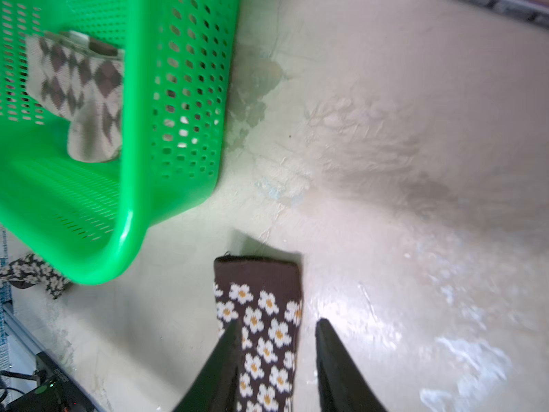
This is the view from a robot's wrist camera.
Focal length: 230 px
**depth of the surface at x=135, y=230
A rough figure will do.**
Approximately 115 mm

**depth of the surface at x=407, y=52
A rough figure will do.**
Approximately 131 mm

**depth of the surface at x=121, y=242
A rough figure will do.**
Approximately 116 mm

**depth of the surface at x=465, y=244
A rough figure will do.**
Approximately 128 mm

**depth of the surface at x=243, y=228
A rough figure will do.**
Approximately 200 mm

